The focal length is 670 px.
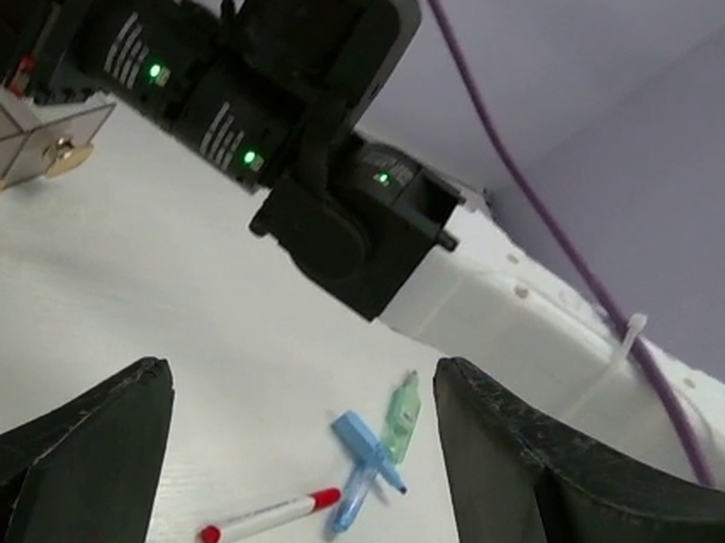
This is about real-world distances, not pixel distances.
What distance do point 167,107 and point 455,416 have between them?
0.718 feet

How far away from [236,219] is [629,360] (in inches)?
14.67

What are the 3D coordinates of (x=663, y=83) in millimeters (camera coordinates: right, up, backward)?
(411, 257, -938)

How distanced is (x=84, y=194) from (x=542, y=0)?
57.8 cm

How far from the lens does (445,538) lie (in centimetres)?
55.5

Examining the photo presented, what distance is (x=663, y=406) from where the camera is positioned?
0.305m

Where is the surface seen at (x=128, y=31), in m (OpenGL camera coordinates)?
(-0.102, 0.104, -0.286)

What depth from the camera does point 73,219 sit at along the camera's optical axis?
460mm

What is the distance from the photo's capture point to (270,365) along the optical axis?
521mm

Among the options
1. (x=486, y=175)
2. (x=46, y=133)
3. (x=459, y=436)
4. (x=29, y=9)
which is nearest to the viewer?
(x=459, y=436)

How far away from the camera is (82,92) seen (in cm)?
32.8

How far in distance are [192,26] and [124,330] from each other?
0.231 meters

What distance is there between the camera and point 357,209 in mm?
294

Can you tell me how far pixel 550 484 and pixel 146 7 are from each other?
0.892 feet

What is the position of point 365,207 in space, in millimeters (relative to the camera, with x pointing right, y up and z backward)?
(1, 28, -292)

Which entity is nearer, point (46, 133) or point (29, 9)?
point (29, 9)

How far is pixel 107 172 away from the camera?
0.507m

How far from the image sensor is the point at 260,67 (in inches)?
10.80

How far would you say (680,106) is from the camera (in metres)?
0.916

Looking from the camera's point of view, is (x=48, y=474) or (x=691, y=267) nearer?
(x=48, y=474)

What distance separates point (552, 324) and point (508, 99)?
675 millimetres

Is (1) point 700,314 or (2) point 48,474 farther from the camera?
(1) point 700,314

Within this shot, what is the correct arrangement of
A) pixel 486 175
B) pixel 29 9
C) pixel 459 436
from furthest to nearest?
pixel 486 175 > pixel 29 9 > pixel 459 436
